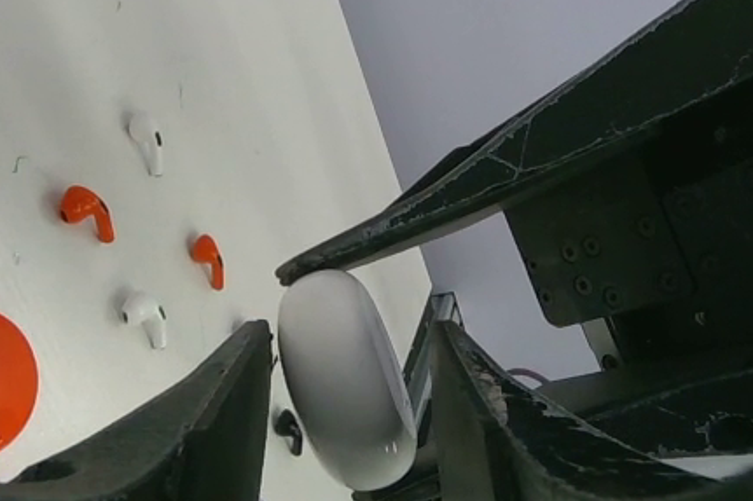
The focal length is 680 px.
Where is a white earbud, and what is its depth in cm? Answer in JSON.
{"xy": [144, 311], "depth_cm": 30.6}
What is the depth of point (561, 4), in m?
0.719
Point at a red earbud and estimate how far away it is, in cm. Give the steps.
Position in the image: (81, 203)
Edges: (62, 197), (112, 225)
Apparent size = √((112 - 62)² + (225 - 197)²) = 57 px
True size ≈ 2.5 cm
Distance from the camera = focal length · true size / apparent size = 680 · 2.5 / 57 = 29.8 cm
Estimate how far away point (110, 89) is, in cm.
33.0
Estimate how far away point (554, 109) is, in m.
0.146
